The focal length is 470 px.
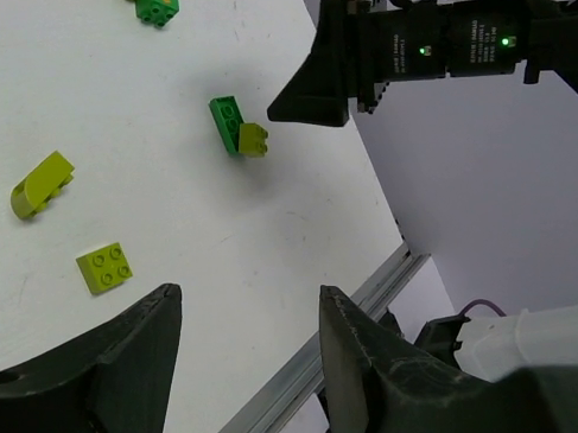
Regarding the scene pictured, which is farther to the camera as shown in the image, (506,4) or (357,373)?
(506,4)

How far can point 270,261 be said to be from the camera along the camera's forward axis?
534mm

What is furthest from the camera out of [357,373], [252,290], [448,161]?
[448,161]

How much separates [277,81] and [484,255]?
0.441m

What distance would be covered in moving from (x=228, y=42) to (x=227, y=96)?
0.089 meters

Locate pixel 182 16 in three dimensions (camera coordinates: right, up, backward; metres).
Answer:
(-0.119, 0.223, -0.524)

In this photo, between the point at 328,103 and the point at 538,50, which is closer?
the point at 538,50

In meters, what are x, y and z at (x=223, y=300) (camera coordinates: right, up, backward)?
(-0.067, -0.086, -0.471)

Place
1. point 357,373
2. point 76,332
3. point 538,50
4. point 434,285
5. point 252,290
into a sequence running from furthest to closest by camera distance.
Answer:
point 434,285
point 252,290
point 76,332
point 538,50
point 357,373

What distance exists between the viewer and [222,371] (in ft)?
1.470

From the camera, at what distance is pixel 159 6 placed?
468 mm

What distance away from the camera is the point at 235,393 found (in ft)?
1.487

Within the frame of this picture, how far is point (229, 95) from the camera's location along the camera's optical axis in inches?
21.66

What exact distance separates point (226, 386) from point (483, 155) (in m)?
0.517

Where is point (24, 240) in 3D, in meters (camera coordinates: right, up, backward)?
(-0.202, -0.018, -0.343)

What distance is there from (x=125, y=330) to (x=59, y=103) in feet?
1.159

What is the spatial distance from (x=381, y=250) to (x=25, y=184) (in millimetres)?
519

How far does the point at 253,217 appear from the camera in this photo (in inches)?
20.88

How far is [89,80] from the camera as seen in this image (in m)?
0.417

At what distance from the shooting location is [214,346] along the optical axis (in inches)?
17.63

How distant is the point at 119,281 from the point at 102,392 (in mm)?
313

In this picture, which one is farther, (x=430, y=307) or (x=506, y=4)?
(x=430, y=307)

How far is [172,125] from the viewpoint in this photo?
0.476m
